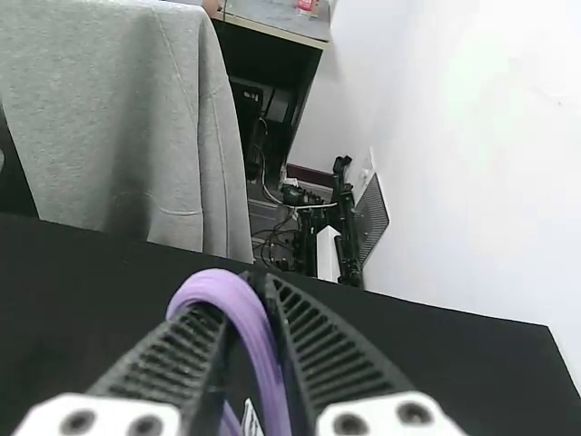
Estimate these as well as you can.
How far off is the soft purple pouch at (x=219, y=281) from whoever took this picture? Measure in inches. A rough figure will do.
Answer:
5 inches
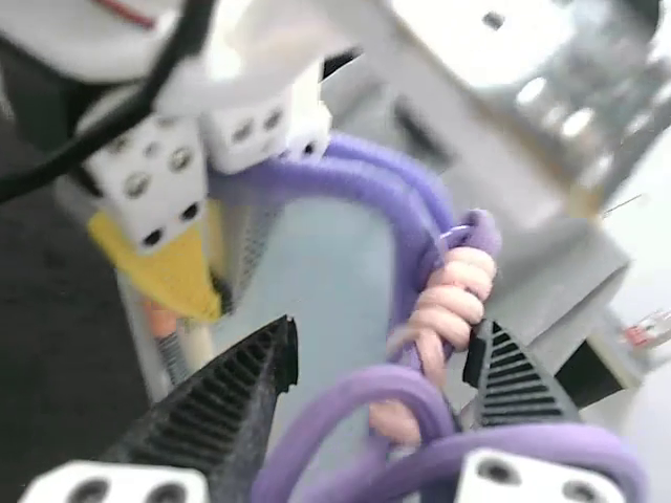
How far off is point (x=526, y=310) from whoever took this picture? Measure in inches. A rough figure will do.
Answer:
27 inches
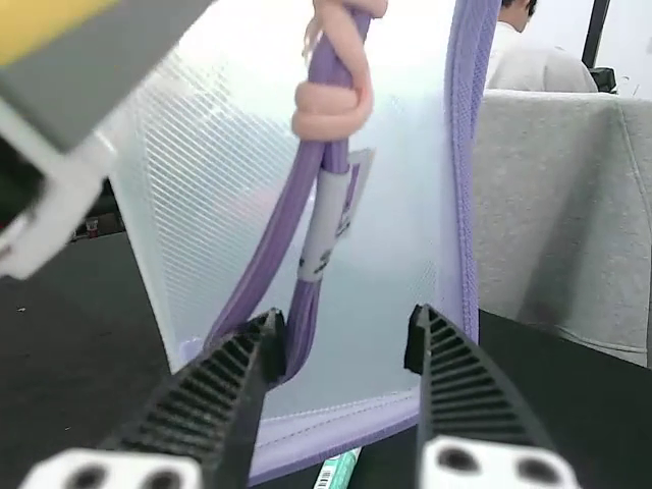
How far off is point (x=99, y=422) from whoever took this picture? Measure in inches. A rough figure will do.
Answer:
14 inches
